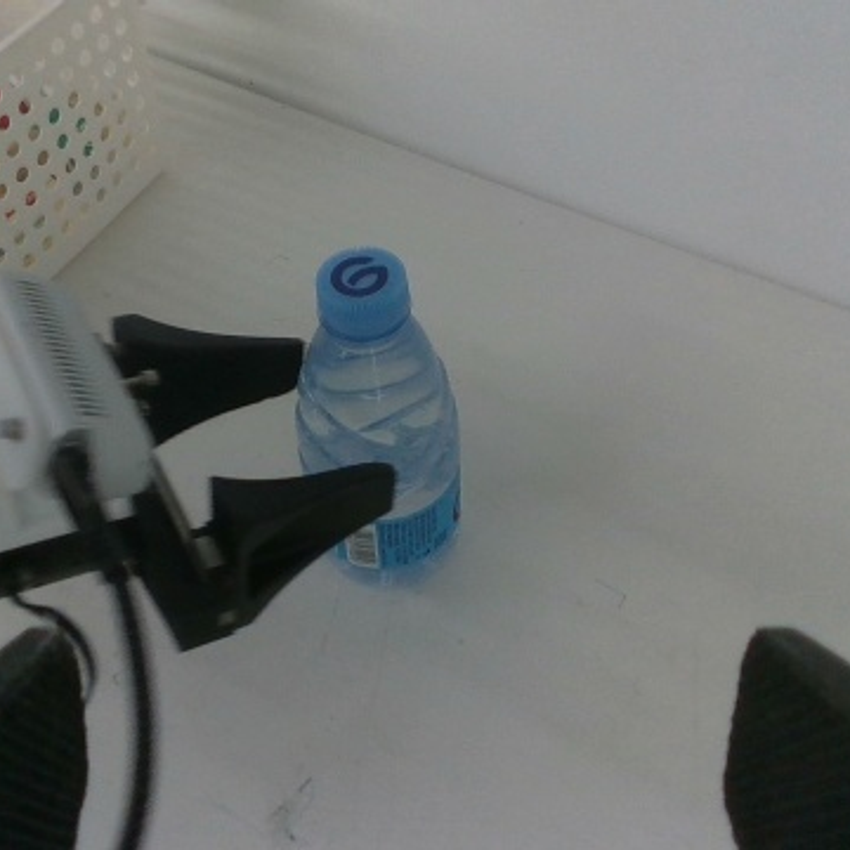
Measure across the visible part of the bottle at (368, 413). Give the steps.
True size ~ 6.1 cm
Edge pixels: (296, 413), (456, 413)
Size in the image = 456 - 296 = 160 px
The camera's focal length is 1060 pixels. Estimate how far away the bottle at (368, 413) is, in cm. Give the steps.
Depth = focal length * true size / size in the image = 1060 * 6.1 / 160 = 40.4 cm
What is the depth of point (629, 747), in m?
0.42
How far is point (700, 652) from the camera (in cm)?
44.1
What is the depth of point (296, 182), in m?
0.66
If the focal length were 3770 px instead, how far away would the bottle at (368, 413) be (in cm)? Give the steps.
Depth = focal length * true size / size in the image = 3770 * 6.1 / 160 = 143.7 cm
